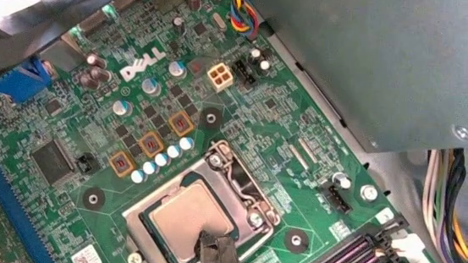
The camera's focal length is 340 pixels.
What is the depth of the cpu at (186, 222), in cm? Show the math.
Physical size ≈ 3.3 cm
Edges: (164, 239), (217, 202)
Size in the image = sqrt((217 - 164)^2 + (239 - 202)^2) = 65 px
Distance from the camera = focal length * physical size / size in the image = 340 * 3.3 / 65 = 17.3 cm
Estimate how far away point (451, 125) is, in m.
0.109
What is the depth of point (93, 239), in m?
0.176
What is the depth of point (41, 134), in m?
0.185
